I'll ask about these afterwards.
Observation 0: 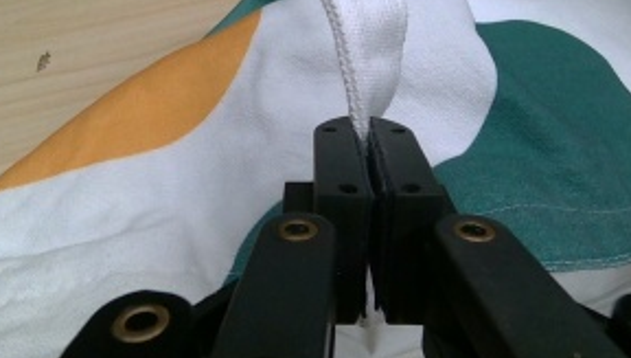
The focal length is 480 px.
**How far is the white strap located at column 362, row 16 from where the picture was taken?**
119 millimetres

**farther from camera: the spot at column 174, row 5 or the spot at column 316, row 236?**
the spot at column 174, row 5

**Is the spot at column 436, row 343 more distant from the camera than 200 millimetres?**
no

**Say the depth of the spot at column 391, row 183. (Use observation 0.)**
85 millimetres

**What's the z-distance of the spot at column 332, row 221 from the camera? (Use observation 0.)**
83 millimetres

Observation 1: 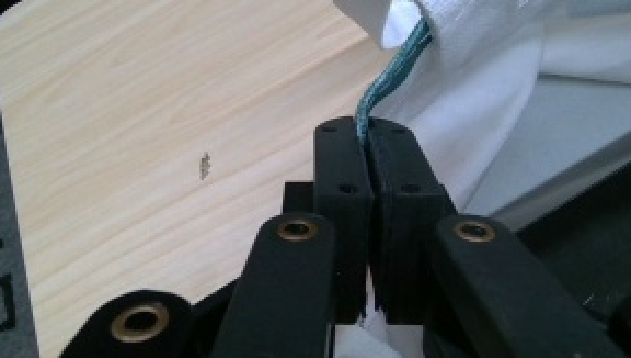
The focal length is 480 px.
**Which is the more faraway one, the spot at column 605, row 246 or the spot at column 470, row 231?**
the spot at column 605, row 246

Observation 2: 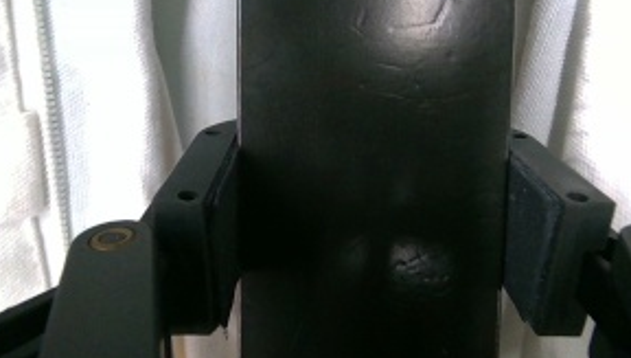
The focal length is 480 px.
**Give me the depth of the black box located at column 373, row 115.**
87 millimetres

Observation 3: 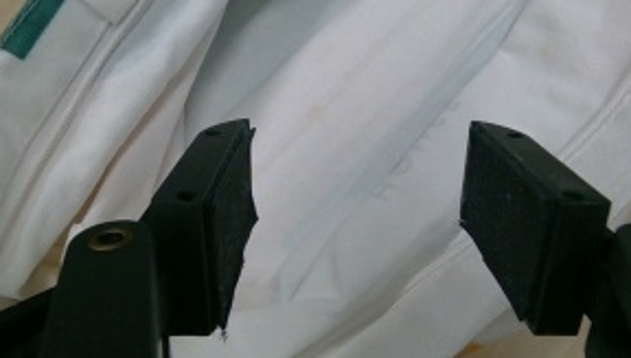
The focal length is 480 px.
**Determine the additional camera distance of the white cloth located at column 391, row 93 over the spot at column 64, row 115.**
36 millimetres

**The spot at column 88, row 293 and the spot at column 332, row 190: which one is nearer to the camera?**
the spot at column 88, row 293

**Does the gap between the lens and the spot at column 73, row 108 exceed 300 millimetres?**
no

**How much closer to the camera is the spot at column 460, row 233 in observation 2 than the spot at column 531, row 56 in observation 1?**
128 millimetres

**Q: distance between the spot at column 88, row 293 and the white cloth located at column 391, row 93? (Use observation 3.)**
170 millimetres

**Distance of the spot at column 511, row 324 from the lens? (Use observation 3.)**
141 millimetres

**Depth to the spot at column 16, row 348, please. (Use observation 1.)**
947 millimetres

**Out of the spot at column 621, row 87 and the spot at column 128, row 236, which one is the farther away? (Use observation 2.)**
the spot at column 621, row 87

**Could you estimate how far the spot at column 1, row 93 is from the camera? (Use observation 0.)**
255 millimetres

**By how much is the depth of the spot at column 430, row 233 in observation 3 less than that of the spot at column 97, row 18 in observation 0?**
139 millimetres

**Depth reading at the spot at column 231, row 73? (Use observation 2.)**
162 millimetres

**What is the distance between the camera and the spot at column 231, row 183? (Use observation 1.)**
254 millimetres

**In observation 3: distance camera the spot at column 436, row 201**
159 millimetres

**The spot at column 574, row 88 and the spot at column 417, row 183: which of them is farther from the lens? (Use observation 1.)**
the spot at column 574, row 88

